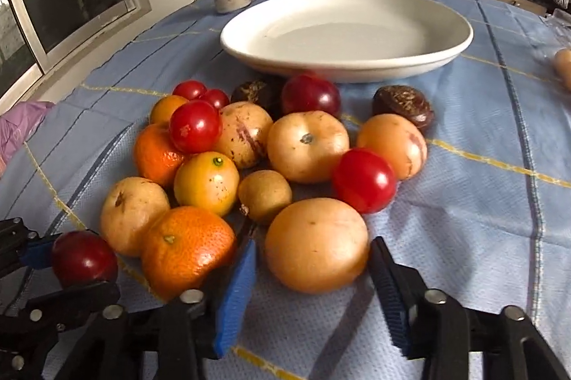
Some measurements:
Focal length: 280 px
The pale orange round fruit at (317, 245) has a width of five centimetres.
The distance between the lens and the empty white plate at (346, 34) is twenty-seven centimetres.
